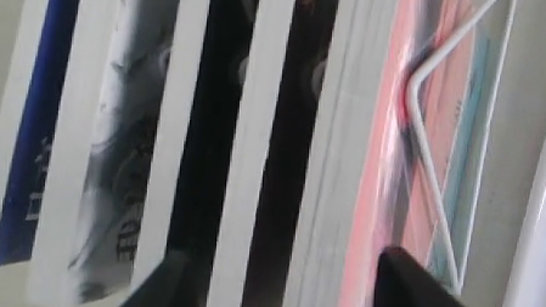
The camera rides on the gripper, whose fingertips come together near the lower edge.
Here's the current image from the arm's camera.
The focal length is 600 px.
The blue book located at (33,97) lies roughly 5.7 in from the fingertips.
